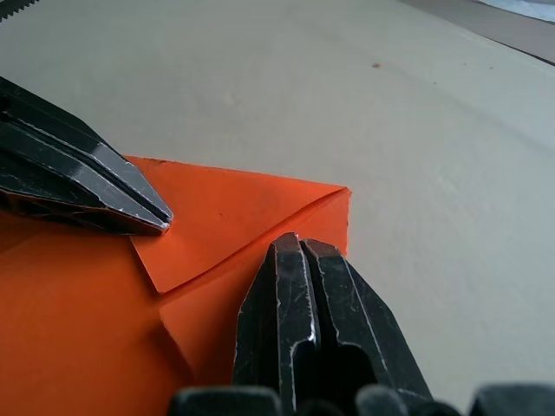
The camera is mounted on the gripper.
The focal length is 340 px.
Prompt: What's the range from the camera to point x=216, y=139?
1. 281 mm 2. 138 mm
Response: 2. 138 mm

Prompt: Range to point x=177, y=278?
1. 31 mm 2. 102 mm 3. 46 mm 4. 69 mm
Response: 2. 102 mm

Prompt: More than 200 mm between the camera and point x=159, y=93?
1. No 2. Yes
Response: 1. No

